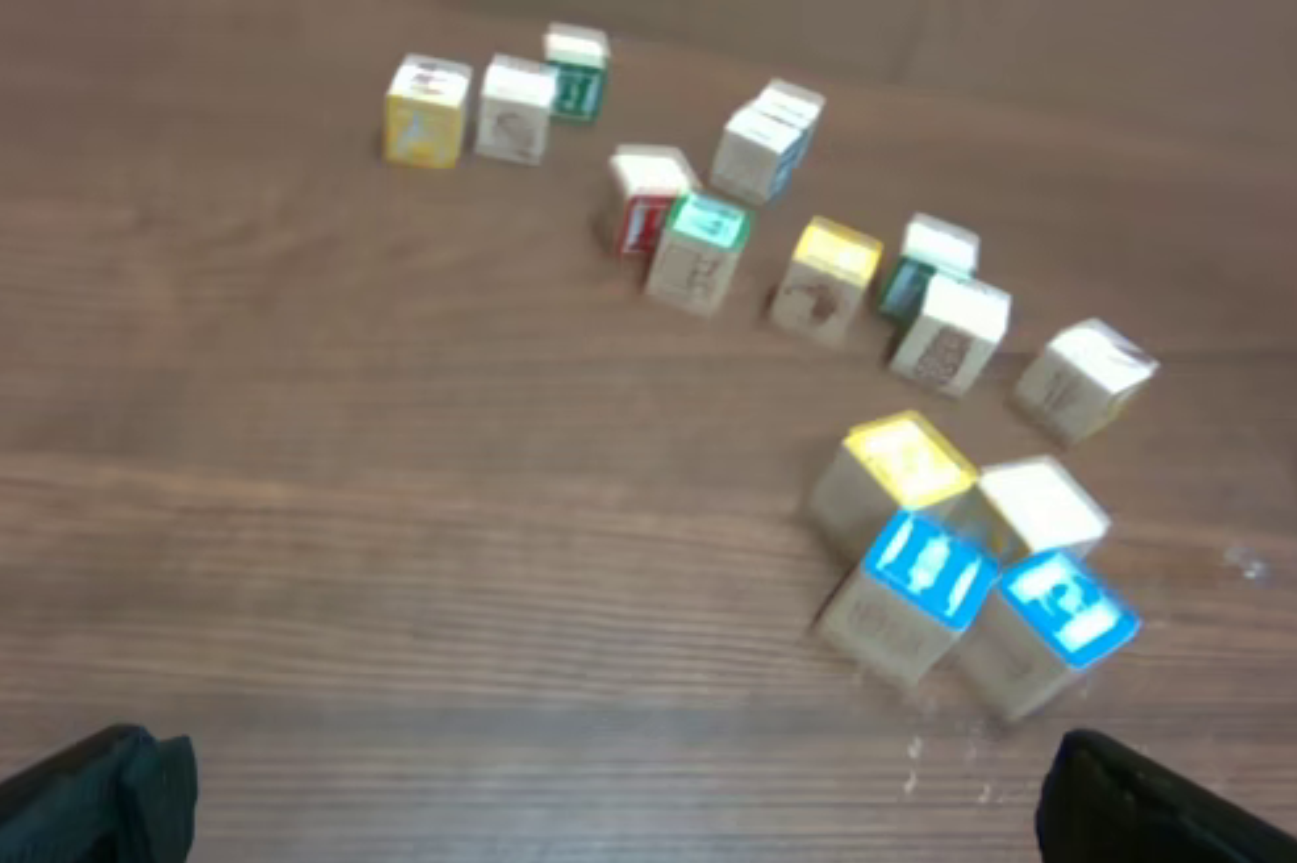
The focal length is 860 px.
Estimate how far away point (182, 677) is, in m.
0.195
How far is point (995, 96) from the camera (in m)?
0.575
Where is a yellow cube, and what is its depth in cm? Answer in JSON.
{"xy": [432, 80], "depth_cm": 35.8}
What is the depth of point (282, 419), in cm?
25.4
